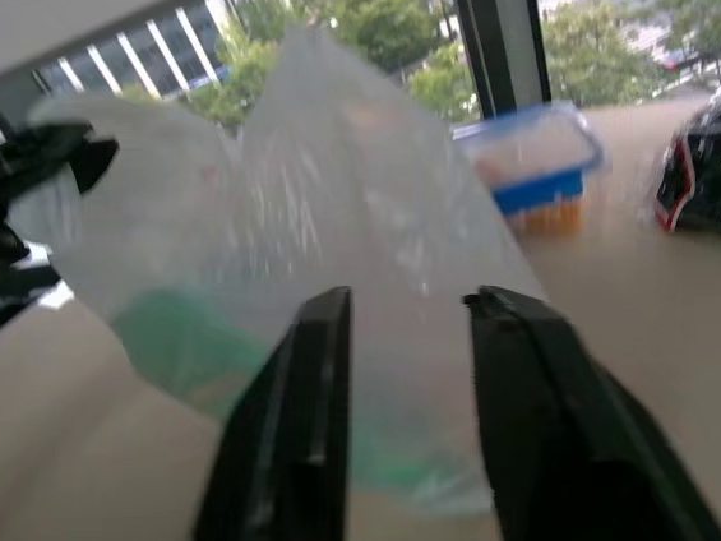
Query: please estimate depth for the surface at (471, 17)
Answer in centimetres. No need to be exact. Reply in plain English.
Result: Maybe 76 cm.
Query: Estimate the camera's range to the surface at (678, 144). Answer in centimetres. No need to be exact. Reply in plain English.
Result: That's 37 cm.
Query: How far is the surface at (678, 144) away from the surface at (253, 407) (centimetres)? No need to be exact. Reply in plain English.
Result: Looks like 41 cm.
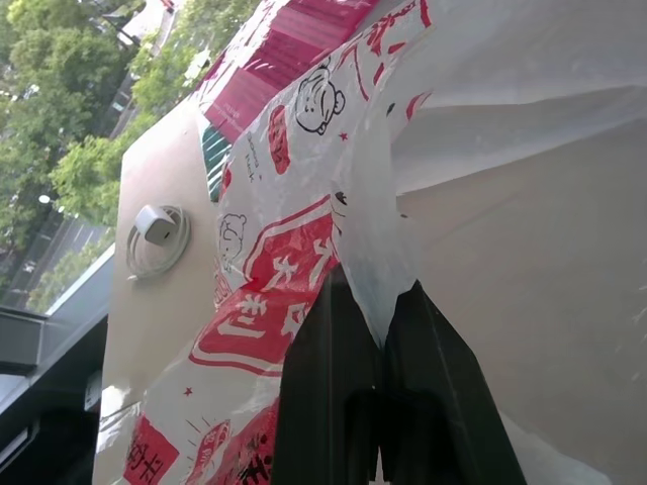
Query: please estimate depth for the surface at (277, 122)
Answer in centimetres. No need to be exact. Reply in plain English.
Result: Maybe 14 cm.
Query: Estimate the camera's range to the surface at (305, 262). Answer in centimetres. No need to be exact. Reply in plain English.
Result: That's 13 cm.
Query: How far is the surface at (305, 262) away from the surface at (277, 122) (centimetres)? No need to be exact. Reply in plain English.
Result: Looks like 5 cm.
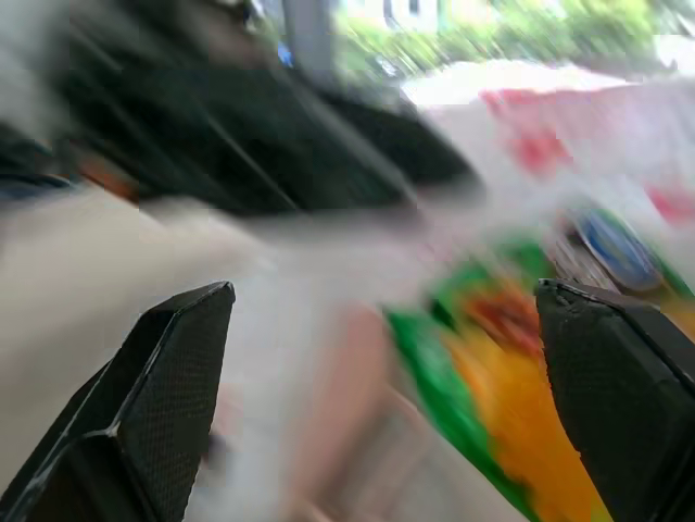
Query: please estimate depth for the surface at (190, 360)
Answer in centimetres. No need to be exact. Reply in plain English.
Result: Maybe 8 cm.
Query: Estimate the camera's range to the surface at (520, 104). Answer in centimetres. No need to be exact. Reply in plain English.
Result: That's 36 cm.
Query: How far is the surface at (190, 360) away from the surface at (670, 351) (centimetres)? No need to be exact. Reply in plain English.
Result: Looks like 8 cm.
